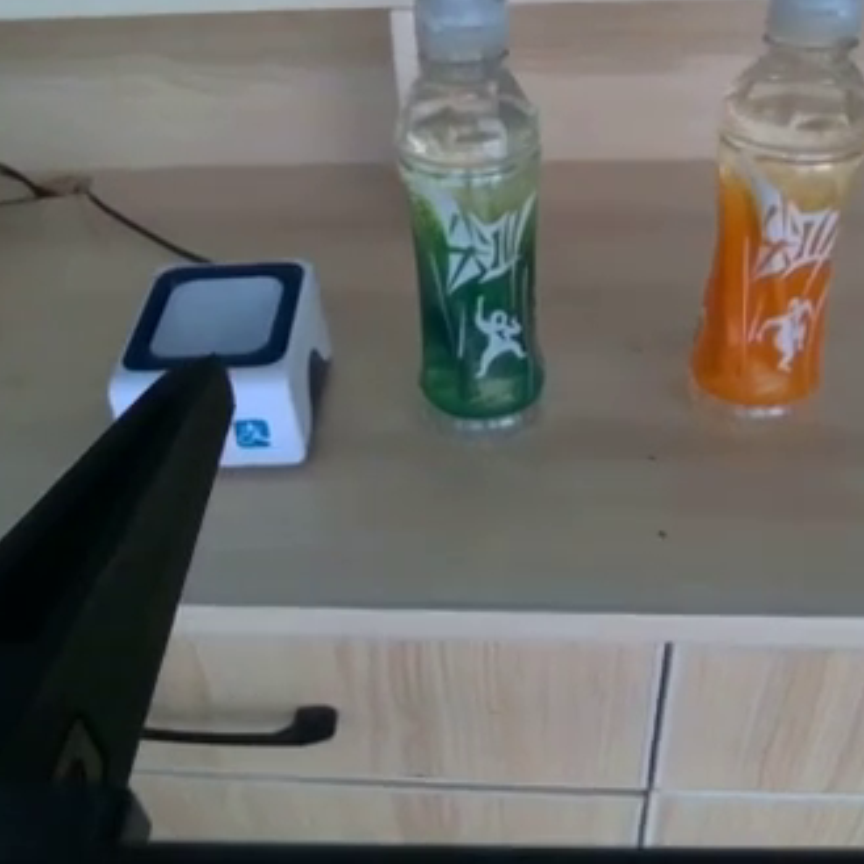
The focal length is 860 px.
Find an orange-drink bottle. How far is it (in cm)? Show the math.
Position in the image: (799, 124)
Edges: (717, 171), (847, 191)
Size in the image = sqrt((847 - 717)^2 + (191 - 171)^2) = 132 px
True size: about 5.6 cm
Distance = focal length * true size / size in the image = 860 * 5.6 / 132 = 36.5 cm
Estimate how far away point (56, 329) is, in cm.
56.5
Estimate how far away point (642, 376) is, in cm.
50.5
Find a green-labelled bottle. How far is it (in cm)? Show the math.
Position in the image: (466, 116)
Edges: (411, 197), (537, 194)
Size in the image = sqrt((537 - 411)^2 + (197 - 194)^2) = 126 px
True size: about 5.5 cm
Distance = focal length * true size / size in the image = 860 * 5.5 / 126 = 37.5 cm
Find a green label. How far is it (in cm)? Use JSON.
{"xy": [471, 206], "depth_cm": 36.3}
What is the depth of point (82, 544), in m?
0.084
